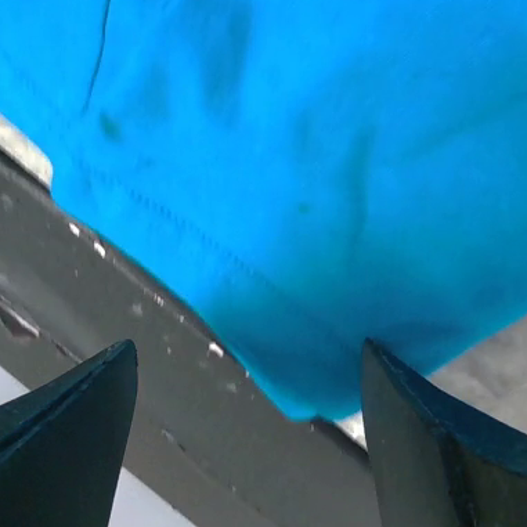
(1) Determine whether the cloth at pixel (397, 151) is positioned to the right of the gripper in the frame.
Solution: Yes
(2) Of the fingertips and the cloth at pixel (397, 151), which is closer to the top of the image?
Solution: The cloth at pixel (397, 151)
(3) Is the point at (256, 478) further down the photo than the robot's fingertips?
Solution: Yes
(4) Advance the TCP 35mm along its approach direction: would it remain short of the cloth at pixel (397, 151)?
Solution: No
